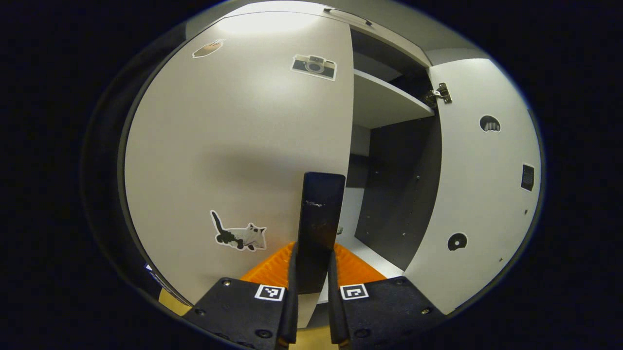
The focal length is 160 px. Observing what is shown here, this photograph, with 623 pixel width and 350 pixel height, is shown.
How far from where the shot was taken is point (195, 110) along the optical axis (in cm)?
9.8

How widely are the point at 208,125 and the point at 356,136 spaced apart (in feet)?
1.460

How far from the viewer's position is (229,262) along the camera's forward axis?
0.403 ft

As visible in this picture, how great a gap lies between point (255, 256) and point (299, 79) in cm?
20.2

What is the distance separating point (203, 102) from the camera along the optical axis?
9.9cm

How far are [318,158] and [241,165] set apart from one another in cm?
6.6

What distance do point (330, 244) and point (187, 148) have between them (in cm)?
15.0

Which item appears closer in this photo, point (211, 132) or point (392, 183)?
point (211, 132)

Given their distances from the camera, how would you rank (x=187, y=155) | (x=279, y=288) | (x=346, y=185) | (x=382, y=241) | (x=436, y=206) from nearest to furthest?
(x=279, y=288) < (x=187, y=155) < (x=436, y=206) < (x=382, y=241) < (x=346, y=185)

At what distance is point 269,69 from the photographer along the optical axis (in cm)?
11.3

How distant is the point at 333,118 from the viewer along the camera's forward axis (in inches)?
5.37

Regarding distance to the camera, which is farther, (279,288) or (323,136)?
(323,136)

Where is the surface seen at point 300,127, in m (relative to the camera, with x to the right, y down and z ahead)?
(-0.009, -0.049, 0.129)

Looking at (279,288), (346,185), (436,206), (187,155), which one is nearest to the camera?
(279,288)

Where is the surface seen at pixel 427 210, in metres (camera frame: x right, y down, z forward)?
(0.248, 0.079, 0.257)

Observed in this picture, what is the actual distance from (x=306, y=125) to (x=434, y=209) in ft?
0.986

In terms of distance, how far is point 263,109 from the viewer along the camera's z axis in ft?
0.385

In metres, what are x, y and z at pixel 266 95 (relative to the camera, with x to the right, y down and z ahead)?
(-0.039, -0.083, 0.116)

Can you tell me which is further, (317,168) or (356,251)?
(356,251)

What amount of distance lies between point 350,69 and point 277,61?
0.278ft

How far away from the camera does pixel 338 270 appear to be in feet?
0.291

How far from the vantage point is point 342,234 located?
1.702ft

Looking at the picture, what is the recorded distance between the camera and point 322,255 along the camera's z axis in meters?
0.110
